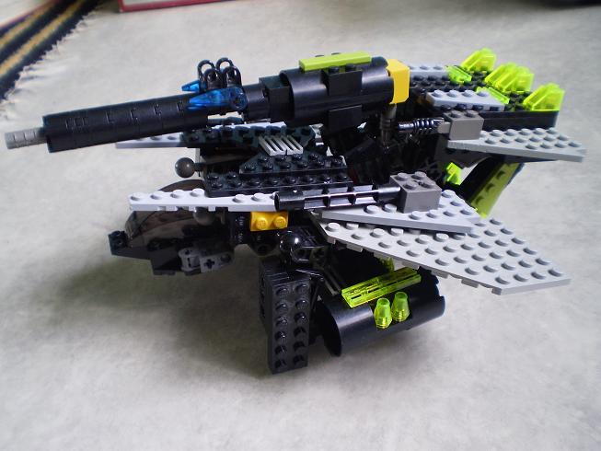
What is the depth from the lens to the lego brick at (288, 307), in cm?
27.1
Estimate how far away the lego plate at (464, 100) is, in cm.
28.7
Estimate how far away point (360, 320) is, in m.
0.251
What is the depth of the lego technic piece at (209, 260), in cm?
27.5
